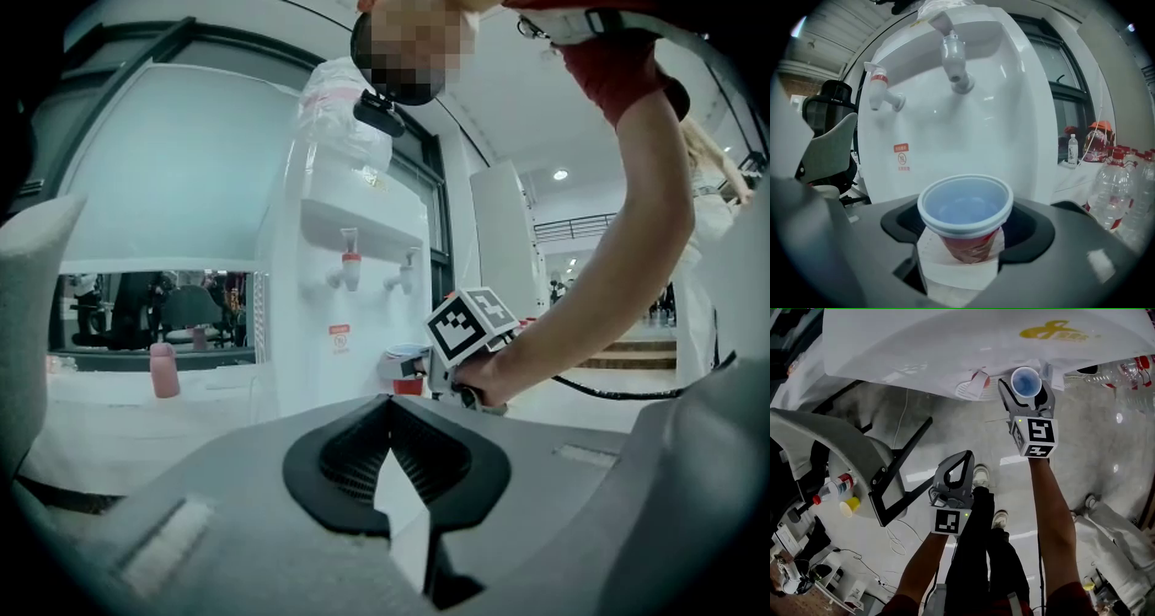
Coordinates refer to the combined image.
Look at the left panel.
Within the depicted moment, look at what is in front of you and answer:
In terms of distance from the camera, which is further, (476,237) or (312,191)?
(476,237)

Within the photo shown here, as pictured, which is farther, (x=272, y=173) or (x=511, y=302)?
(x=511, y=302)

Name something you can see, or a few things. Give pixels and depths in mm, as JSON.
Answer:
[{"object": "dispenser", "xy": [349, 239], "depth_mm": 216}]

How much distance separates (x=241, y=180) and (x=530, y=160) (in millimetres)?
3488

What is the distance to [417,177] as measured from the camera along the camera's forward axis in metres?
1.499

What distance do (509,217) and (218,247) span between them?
6.143ft

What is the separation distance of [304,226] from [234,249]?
726 millimetres

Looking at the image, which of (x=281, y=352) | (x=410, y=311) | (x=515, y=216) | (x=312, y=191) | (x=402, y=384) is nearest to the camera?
(x=281, y=352)

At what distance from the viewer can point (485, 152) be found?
6.415ft

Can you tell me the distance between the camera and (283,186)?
0.173 m

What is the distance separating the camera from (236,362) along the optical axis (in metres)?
0.598

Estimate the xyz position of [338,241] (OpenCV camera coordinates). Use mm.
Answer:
(-68, -95, 253)

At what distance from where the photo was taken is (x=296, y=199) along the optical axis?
184 mm

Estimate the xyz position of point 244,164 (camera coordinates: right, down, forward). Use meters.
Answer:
(-0.673, -0.680, 0.622)

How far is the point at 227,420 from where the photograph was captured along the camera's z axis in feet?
1.059

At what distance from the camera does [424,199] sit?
61.12 inches

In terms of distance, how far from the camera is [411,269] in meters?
0.296

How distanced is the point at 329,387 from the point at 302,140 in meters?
0.336
